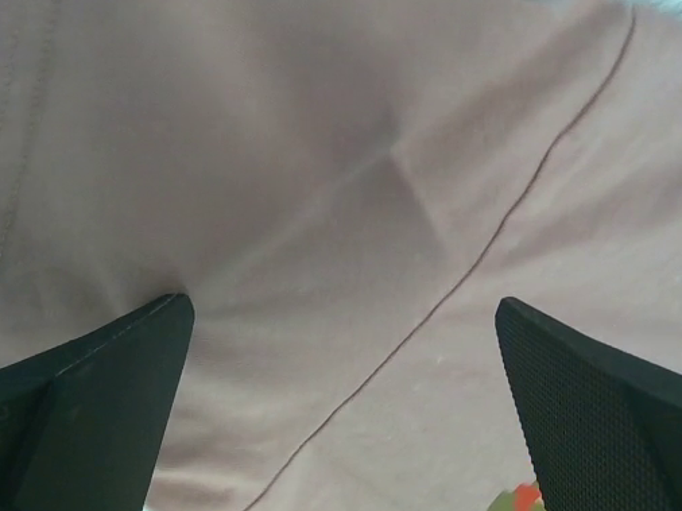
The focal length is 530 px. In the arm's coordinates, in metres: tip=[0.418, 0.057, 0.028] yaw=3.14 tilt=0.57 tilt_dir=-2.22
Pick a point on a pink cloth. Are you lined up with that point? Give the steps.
Pink cloth: pixel (294, 126)
Spot straight below the gripper: (319, 283)
Gap right in the picture ≈ -0.006 m
Gap up in the picture ≈ 0.048 m
Picture right, in the arm's axes = (cos(yaw), sin(yaw)) = (cos(3.14), sin(3.14)) = (-1.000, 0.002)
Picture up, in the arm's axes = (-sin(yaw), cos(yaw)) = (-0.002, -1.000)
Move = gap right × picture right + gap up × picture up = -0.006 × (-1.000, 0.002) + 0.048 × (-0.002, -1.000) = (0.006, -0.048) m
Goal = tip + move = (0.418, 0.057) + (0.006, -0.048) = (0.424, 0.009) m
Distance to move = √(0.006² + (-0.048)²) = 0.048 m
Lined up (within 0.02 m)? 0.048 ≥ 0.02, so no
